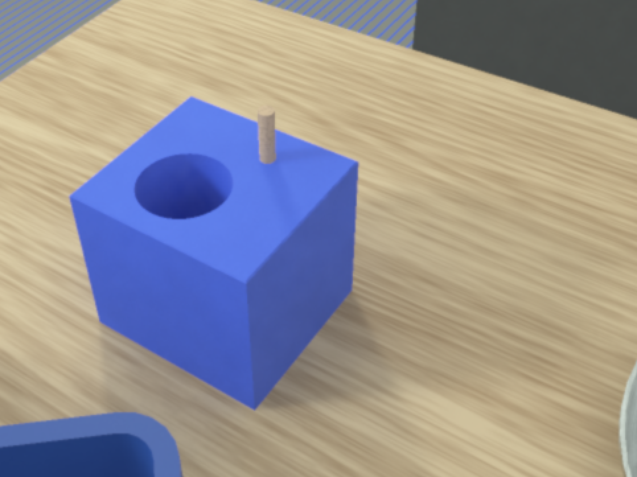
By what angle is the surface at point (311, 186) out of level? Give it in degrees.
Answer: 0
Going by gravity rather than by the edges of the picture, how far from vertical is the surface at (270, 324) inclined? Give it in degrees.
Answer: 0
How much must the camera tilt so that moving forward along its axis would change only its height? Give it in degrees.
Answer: 45
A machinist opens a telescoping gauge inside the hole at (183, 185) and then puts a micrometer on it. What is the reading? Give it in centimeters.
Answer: 2.8
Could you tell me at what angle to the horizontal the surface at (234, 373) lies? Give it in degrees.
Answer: 90
